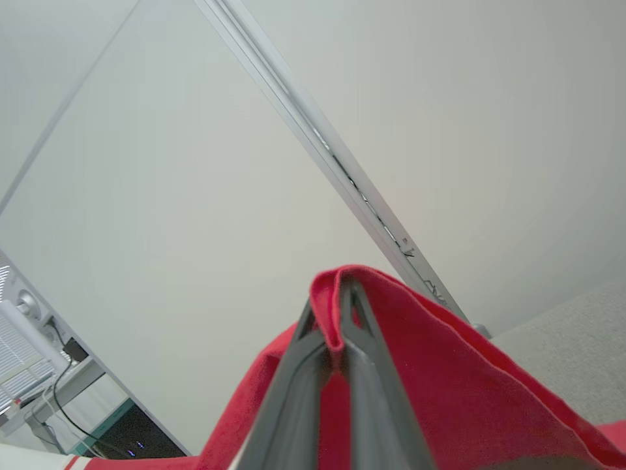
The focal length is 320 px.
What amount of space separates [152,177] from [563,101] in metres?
0.816

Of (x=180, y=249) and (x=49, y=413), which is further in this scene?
(x=49, y=413)

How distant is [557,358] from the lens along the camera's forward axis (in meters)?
0.324

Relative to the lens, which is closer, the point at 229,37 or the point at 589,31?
the point at 589,31

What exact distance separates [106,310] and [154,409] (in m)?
0.334

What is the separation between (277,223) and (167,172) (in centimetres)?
26.7

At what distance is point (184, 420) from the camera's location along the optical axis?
95.5cm

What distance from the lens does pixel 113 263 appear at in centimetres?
82.8

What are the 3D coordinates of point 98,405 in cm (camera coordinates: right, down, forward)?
(-78.5, 62.2, 119.8)

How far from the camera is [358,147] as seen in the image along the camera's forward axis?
65.1 centimetres

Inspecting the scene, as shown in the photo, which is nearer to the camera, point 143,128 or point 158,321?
point 143,128

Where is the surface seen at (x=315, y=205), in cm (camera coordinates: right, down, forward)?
(0.6, -6.1, 68.0)

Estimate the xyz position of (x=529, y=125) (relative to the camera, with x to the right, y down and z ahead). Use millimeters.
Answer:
(379, -192, 535)

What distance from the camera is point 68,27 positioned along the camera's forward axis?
25.77 inches

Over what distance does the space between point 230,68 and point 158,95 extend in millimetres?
167

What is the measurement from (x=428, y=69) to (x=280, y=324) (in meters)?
0.635

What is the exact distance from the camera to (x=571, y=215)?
55.3 centimetres

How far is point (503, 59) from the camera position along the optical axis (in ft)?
1.706

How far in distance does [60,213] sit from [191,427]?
68.9 centimetres

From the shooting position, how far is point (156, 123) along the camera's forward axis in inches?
27.23

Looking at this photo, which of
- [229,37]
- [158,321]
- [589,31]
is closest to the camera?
[589,31]

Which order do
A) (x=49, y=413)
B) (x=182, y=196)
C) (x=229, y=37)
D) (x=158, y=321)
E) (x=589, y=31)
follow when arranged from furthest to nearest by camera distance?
(x=49, y=413) > (x=158, y=321) > (x=182, y=196) > (x=229, y=37) > (x=589, y=31)

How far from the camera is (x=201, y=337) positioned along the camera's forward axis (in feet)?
2.795
